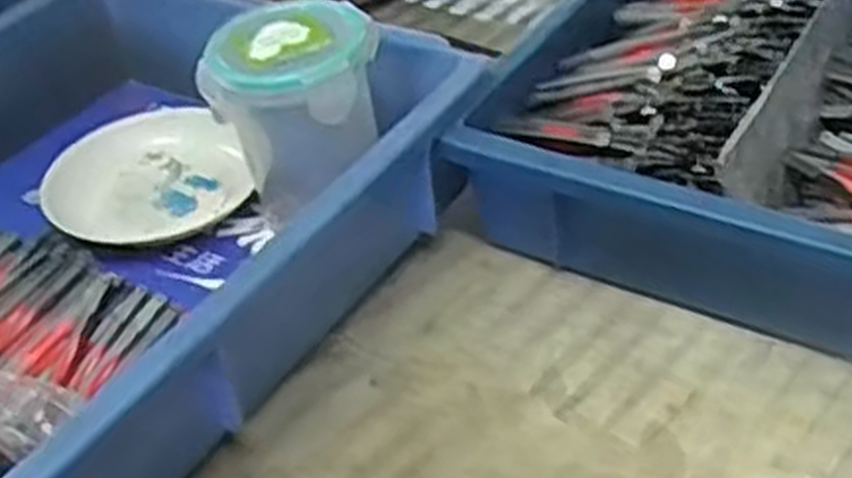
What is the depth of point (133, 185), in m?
0.60
